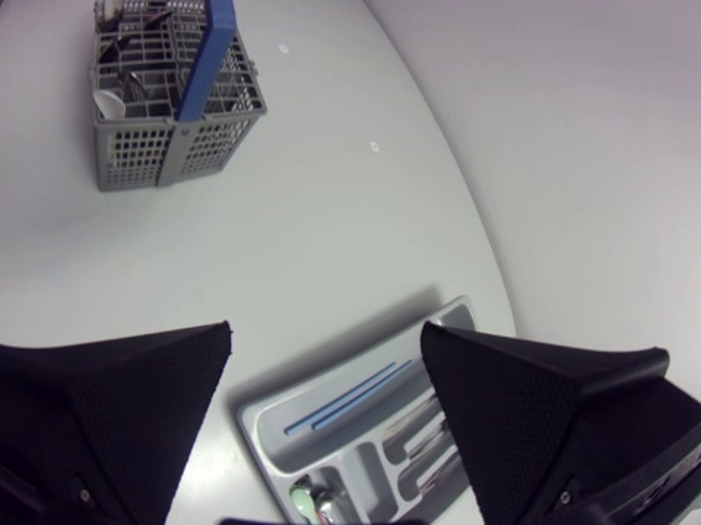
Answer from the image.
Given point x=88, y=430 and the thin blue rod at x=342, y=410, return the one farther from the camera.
The thin blue rod at x=342, y=410.

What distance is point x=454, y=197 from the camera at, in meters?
Approx. 0.651 meters.

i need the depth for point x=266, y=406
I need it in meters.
Approx. 0.278 meters.

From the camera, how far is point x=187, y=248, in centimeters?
Approx. 30.4 centimeters.

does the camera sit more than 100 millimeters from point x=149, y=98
Yes.

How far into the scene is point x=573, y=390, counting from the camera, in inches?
Approx. 1.7 inches.

